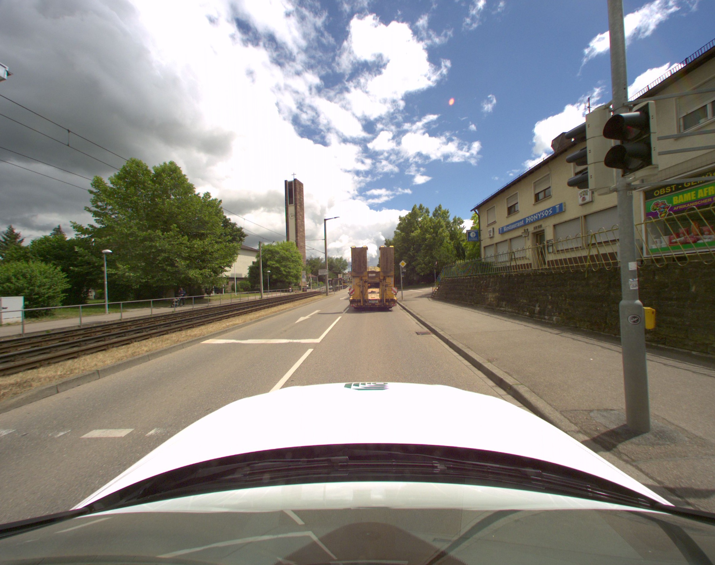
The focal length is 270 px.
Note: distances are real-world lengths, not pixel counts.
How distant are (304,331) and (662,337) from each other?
8.35 m

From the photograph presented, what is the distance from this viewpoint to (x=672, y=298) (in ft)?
15.9

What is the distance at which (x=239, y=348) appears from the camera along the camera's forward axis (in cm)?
653

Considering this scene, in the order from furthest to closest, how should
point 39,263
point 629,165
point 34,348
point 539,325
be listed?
point 39,263 → point 34,348 → point 539,325 → point 629,165

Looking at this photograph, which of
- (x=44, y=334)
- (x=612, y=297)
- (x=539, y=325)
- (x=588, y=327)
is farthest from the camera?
(x=44, y=334)

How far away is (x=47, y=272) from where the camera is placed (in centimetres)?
1492

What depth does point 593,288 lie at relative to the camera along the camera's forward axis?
6.53 m

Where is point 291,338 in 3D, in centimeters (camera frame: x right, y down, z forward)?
(-203, 162, 765)

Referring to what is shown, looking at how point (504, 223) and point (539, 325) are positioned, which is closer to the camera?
point (539, 325)

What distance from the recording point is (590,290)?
6635mm

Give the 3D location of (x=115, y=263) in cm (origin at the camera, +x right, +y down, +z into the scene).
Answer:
(-2093, -149, 2265)

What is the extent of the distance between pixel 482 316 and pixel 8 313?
70.9 feet

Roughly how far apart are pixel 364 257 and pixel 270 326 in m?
6.06

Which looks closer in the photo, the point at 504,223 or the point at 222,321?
the point at 222,321

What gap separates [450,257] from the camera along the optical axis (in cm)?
2190

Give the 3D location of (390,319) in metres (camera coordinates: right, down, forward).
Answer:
(1.17, 1.59, 11.14)

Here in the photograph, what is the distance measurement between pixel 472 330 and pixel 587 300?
281 centimetres

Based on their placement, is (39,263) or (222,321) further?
(39,263)

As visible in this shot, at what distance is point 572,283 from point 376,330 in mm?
5591

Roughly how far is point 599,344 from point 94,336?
15.4 meters

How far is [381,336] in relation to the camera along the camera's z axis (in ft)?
25.3

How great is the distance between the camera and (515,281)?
9882 mm

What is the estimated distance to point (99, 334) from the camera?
1035cm
